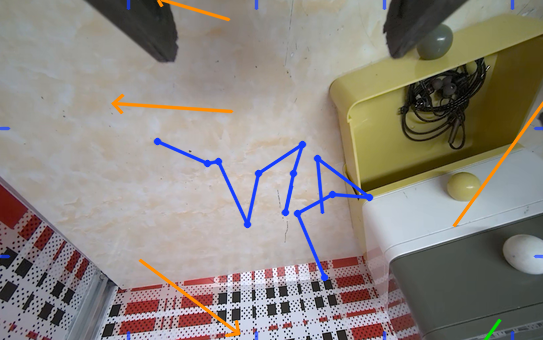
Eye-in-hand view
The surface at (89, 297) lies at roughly forty-nine centimetres from the camera.
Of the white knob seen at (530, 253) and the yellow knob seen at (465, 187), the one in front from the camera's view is the white knob.
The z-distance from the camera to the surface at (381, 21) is twenty-two centimetres.
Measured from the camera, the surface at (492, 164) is twenty-four centimetres away.
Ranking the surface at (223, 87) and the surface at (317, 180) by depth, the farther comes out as the surface at (317, 180).
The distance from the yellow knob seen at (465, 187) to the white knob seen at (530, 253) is seven centimetres.
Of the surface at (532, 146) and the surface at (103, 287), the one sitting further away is the surface at (103, 287).
